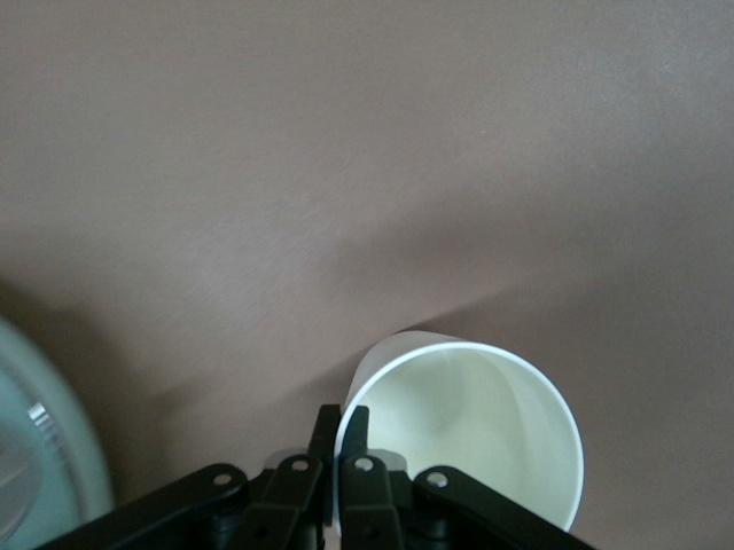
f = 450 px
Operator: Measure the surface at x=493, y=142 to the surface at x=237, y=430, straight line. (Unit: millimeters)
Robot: 185
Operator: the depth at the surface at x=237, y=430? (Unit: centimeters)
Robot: 22.0
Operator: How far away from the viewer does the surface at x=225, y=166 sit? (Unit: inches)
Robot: 8.4
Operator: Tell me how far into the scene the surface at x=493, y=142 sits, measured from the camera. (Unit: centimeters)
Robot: 20.4
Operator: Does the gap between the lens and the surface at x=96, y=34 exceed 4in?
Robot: yes
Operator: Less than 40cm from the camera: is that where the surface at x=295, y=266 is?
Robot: yes
